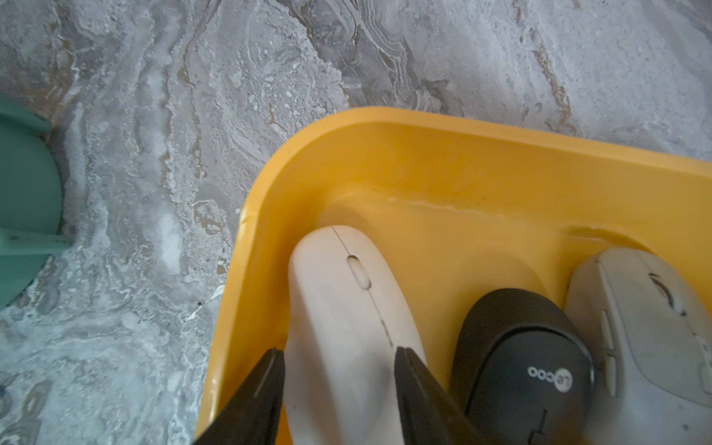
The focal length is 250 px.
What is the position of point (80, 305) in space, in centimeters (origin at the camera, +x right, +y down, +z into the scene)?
(-14.3, 4.4, 13.6)

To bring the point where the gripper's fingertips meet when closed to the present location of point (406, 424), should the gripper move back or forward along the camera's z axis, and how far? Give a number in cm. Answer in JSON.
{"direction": "back", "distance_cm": 2.0}

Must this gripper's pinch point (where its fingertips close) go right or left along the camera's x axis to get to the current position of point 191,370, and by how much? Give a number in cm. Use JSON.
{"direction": "left", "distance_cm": 8.1}

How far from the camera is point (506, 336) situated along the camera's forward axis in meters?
0.106

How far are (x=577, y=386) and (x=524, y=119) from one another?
0.456 feet

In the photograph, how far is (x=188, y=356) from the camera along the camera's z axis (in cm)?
13.5

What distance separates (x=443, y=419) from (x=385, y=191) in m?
0.104

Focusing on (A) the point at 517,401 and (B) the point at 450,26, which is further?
(B) the point at 450,26

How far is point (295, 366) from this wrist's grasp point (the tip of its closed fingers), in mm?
19

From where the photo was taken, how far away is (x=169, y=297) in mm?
138

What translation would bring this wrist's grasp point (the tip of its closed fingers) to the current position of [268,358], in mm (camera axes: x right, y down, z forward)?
(-25, -7, -12)

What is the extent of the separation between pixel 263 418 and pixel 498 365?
0.095 meters

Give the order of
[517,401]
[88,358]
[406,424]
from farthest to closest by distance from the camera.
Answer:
[88,358] > [517,401] > [406,424]

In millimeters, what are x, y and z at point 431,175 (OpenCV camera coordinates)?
(46, -21, 127)

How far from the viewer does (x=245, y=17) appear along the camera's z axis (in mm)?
163

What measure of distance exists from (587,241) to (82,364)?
292 mm

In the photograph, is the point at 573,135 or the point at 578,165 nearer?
the point at 578,165

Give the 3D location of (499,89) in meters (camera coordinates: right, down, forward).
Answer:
(0.104, -0.079, 0.163)

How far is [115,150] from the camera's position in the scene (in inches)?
5.79

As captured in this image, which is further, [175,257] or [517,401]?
[175,257]

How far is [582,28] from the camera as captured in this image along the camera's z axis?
0.562 feet

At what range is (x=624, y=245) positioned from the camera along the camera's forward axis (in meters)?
0.149

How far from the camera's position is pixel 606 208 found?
5.22 inches

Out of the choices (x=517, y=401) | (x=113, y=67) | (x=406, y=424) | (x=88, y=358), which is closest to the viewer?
(x=406, y=424)

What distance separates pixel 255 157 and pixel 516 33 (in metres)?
0.191

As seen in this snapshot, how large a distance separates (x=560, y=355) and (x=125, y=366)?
20.8 centimetres

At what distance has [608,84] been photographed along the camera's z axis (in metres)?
0.166
